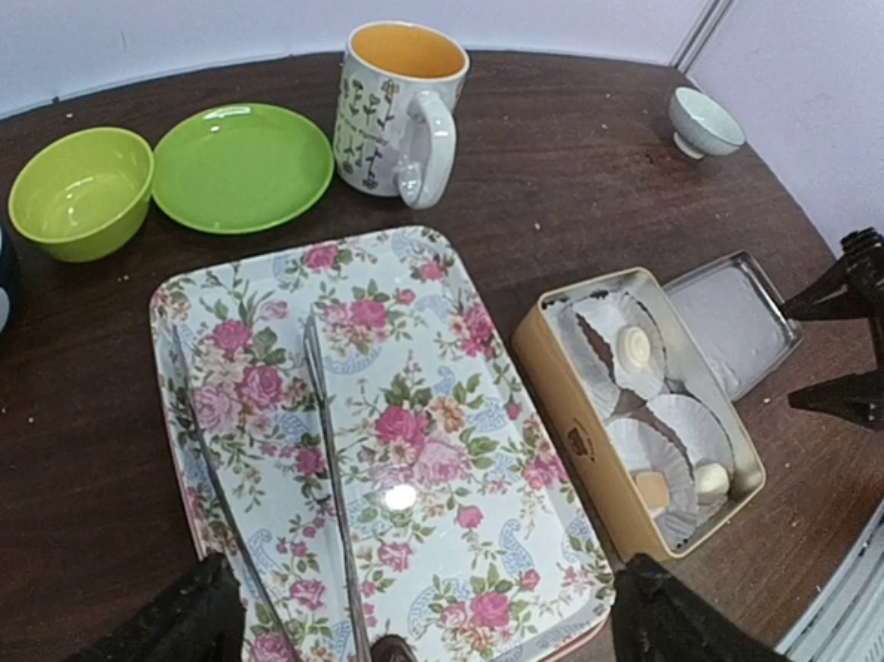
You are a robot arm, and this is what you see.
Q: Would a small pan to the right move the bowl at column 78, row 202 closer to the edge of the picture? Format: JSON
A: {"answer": "yes"}
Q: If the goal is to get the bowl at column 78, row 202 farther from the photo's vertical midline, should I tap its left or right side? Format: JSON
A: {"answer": "right"}
